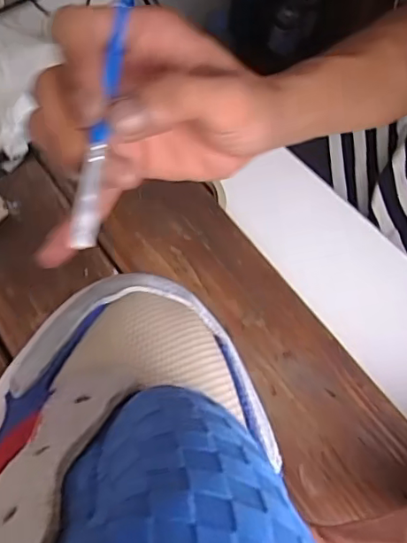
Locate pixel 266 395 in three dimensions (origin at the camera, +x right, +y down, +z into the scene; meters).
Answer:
(0.040, 0.078, 0.365)

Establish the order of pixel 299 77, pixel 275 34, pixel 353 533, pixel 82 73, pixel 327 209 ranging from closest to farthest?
pixel 82 73 → pixel 353 533 → pixel 299 77 → pixel 327 209 → pixel 275 34

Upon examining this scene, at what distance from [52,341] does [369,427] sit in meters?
0.248

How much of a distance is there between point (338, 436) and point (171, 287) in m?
0.201

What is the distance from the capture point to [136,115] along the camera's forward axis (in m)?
0.204

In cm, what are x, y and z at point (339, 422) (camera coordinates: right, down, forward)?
(8.5, 9.3, 36.2)

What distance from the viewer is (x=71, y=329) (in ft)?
0.590

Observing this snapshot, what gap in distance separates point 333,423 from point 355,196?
0.243m

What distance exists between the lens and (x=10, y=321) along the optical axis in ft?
1.227

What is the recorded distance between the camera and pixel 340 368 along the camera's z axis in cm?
37.5

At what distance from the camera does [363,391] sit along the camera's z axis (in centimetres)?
36.8

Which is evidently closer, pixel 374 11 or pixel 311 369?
pixel 311 369

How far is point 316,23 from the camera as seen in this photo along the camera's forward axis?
1.114 meters

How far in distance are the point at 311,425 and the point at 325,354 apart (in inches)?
1.82

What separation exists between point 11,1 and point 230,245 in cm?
33.1

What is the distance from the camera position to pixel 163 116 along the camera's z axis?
0.683ft

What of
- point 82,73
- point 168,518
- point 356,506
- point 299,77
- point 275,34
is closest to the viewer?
point 168,518

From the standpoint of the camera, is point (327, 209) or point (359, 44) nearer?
point (359, 44)

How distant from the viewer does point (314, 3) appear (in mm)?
1090

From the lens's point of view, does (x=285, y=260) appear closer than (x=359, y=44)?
No

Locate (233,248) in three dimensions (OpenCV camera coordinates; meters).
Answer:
(0.022, -0.018, 0.400)

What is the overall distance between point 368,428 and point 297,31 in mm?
973

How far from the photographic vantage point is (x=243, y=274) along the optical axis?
393 mm
